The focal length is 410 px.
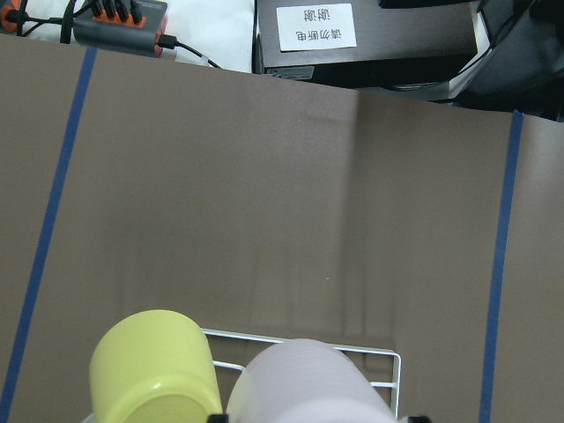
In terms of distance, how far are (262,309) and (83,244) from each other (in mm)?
166

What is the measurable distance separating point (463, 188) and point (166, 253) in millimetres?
275

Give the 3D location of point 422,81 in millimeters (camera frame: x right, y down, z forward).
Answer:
(162, -149, 472)

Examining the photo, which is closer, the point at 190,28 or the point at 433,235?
the point at 433,235

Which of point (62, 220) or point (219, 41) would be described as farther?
point (219, 41)

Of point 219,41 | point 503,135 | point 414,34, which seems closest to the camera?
point 503,135

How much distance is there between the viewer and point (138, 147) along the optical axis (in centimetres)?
36.8

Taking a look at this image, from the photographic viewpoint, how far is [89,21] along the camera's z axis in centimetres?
44.9

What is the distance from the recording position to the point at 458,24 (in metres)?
0.43

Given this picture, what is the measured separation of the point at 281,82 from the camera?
1.248ft

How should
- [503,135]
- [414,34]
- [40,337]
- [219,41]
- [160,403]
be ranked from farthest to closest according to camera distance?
[219,41], [414,34], [503,135], [40,337], [160,403]

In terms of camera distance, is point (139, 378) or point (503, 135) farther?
point (503, 135)

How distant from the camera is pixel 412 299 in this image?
360 millimetres

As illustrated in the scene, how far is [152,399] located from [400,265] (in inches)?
9.56

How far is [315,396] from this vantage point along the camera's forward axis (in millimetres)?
138

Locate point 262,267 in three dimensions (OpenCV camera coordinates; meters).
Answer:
(-0.018, 0.050, 0.358)

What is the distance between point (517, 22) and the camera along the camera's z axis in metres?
0.46

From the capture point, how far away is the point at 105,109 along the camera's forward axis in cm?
37.1

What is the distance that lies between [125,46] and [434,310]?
42.4 centimetres

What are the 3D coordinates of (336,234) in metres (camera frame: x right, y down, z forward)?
(0.048, 0.022, 0.365)

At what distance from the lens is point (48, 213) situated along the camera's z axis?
0.36 m

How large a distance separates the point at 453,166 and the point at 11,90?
410 mm

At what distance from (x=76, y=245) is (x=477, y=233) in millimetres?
357
